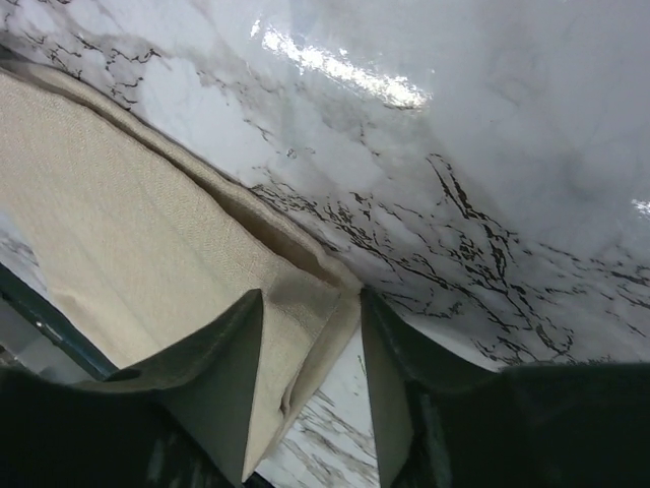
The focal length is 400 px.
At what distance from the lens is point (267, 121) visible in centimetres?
13.2

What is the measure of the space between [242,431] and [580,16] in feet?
0.401

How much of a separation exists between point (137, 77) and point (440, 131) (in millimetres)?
122

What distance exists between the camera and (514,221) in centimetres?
10.5

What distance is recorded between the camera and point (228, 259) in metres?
0.176

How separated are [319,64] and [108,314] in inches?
11.01

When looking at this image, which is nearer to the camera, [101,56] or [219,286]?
[101,56]

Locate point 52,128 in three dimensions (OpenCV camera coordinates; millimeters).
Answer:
(-137, -58, 196)

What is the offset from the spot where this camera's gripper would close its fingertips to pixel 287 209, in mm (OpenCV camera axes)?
(-9, -33, 1)

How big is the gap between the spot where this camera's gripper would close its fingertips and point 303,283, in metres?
0.012

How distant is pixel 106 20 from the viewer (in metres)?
0.147

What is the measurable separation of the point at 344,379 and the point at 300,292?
0.193 feet

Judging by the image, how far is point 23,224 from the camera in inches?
11.15

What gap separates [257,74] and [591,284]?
4.43 inches

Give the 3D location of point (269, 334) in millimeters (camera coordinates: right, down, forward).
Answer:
(-28, 42, 190)

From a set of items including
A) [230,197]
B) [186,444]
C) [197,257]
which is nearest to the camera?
[186,444]

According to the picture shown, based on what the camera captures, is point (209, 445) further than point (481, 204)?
No

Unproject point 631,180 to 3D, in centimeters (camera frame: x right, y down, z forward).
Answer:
(6.6, -1.4, 8.6)

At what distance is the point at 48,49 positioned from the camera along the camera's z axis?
0.581 feet

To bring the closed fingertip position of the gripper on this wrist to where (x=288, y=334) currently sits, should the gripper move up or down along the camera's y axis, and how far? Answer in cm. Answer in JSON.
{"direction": "down", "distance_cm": 2.1}

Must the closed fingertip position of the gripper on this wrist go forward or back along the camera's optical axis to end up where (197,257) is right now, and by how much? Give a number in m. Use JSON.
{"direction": "forward", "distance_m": 0.042}

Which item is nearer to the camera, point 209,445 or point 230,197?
point 209,445

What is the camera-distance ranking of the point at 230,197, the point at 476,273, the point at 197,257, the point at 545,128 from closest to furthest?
the point at 545,128, the point at 476,273, the point at 230,197, the point at 197,257

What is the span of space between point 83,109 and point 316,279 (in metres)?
0.131

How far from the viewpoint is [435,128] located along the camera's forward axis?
103mm

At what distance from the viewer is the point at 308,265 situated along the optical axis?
0.156 metres

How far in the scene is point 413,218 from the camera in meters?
0.122
